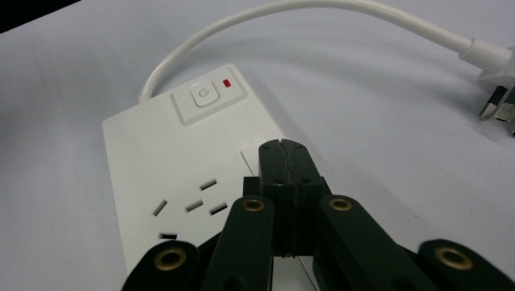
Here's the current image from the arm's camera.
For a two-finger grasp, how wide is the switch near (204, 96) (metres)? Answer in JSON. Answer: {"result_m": 0.013}
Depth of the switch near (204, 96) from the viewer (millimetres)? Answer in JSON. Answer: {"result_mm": 143}
